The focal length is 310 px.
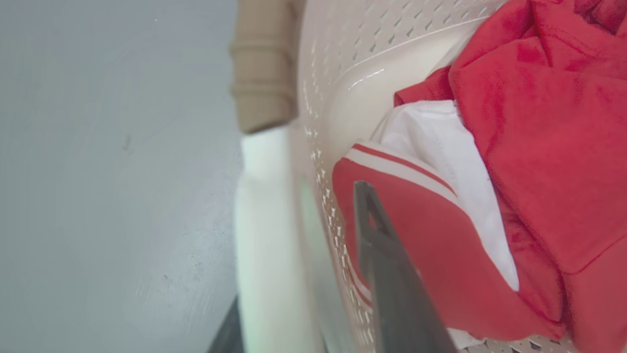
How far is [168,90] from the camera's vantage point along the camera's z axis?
0.413 metres

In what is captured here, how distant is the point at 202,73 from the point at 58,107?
0.191 meters

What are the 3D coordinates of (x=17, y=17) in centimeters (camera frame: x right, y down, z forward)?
(-38.3, -20.5, 40.4)

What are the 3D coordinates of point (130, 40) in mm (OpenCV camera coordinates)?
(-235, -175, 409)

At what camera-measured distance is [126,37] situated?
408mm

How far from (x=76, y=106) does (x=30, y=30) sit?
0.114 meters

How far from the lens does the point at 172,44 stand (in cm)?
40.9

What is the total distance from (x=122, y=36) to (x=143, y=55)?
36 millimetres

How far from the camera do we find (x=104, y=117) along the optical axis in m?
0.418

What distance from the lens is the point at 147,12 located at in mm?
405

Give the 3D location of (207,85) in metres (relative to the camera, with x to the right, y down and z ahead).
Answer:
(-0.137, -0.119, 0.413)

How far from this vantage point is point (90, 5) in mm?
404

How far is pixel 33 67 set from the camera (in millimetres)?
411

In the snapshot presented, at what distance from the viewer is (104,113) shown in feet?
1.369

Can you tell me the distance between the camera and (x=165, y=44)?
0.409 m
